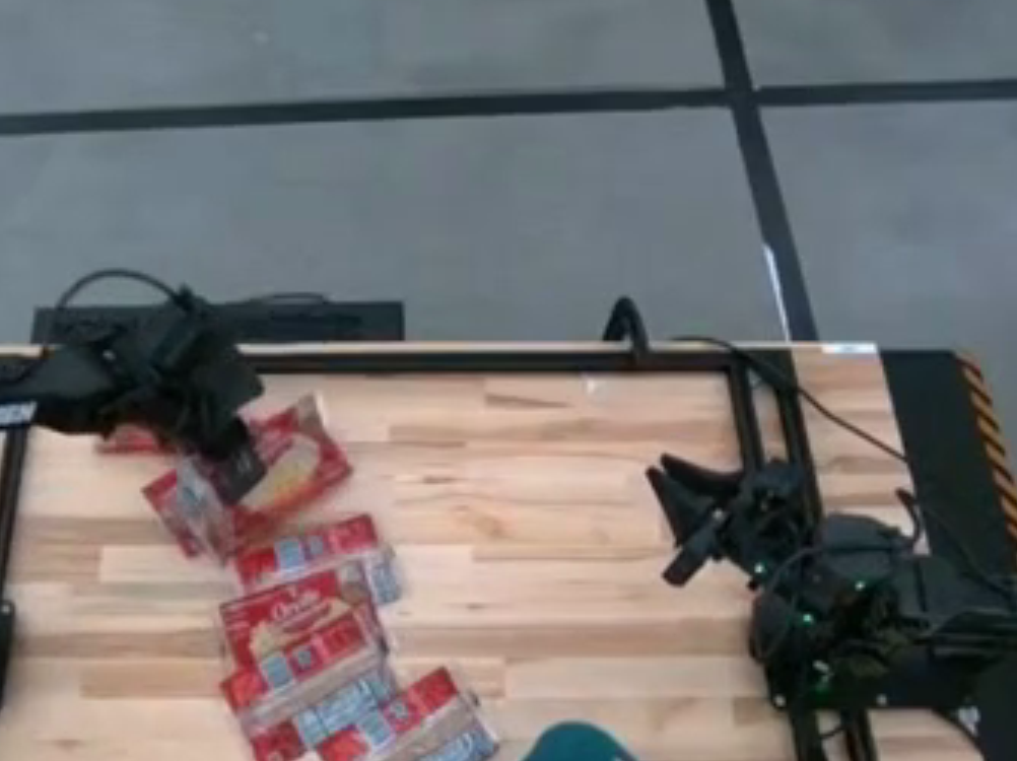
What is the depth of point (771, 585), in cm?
87.2
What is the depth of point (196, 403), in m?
0.94
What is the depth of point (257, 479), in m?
0.96
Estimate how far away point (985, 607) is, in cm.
84.0
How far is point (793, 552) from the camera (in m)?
0.86
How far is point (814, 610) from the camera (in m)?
0.85
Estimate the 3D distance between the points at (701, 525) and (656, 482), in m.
0.08
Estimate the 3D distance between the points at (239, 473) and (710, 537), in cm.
44.1
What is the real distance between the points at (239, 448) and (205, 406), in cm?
5.2
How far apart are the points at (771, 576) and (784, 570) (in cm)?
1.2
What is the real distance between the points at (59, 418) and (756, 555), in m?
0.62
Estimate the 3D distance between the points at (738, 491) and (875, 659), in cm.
20.4
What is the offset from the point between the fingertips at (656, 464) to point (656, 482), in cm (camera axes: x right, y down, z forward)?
-0.5, 1.8, -1.8
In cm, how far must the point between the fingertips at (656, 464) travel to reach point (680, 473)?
2.7
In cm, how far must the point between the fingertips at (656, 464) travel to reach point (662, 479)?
3.0
